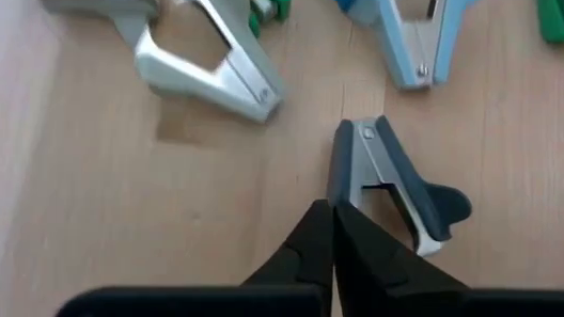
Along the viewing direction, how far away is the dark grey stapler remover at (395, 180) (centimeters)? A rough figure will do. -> 14 centimeters from the camera.
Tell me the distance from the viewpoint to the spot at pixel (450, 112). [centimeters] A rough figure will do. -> I'd estimate 15 centimeters.
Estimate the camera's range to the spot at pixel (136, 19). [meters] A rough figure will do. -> Around 0.15 meters.
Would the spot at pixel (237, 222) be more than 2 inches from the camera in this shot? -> Yes.
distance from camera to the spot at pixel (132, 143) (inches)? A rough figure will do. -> Estimated at 6 inches.
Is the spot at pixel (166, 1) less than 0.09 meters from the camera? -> No.
